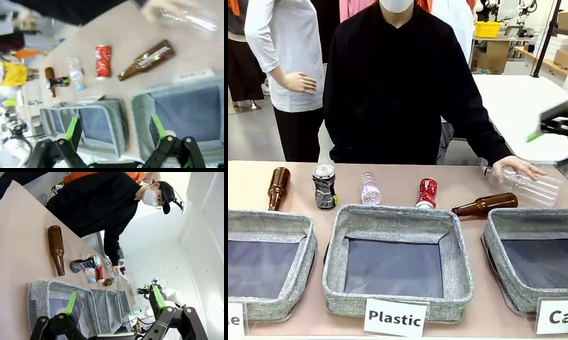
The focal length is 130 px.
When the red can at (99, 273) and the dark grey can at (84, 265) are compared by distance to the camera, the closer is the dark grey can.
Measured from the camera, the surface at (194, 257) is 110.6 inches away.
The Euclidean distance from the dark grey can at (84, 265) to the red can at (99, 273) measures 11.8 inches.
Between the surface at (187, 262) and the surface at (196, 211), the one that lies farther from the camera is the surface at (187, 262).
The estimated depth of the surface at (14, 233) from the camera is 11.1 inches.
Seen from the camera, the surface at (176, 311) lies at a depth of 3.6 inches.
The distance separating the surface at (194, 257) and the surface at (57, 272) is roughly 131.3 inches.
Measured in 3D, the distance from the surface at (176, 311) to the surface at (14, 233) is 15.9 inches.
